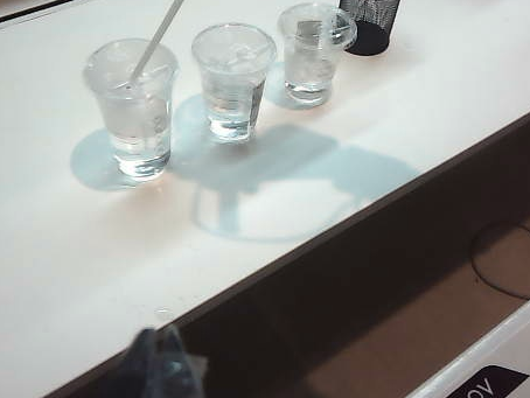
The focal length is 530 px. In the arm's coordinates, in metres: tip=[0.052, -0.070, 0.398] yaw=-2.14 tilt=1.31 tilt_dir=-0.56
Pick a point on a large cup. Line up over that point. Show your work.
Large cup: at (137, 110)
Going straight down, the gripper lands: below the picture
Gap right in the picture: about -0.078 m
Gap up in the picture: about 0.357 m
Picture right, in the arm's axes = (cos(yaw), sin(yaw)) = (cos(-2.14), sin(-2.14)) = (-0.539, -0.842)
Picture up, in the arm's axes = (-sin(yaw), cos(yaw)) = (0.842, -0.539)
Move = gap right * picture right + gap up * picture up = -0.078 * (-0.539, -0.842) + 0.357 * (0.842, -0.539) = (0.343, -0.127) m
Target = tip + move = (0.052, -0.070) + (0.343, -0.127) = (0.395, -0.197) m
Distance to move = sqrt(0.343^2 + (-0.127)^2) = 0.366 m
Lined up before the move (within 0.02 m)? 0.366 >= 0.02, so no
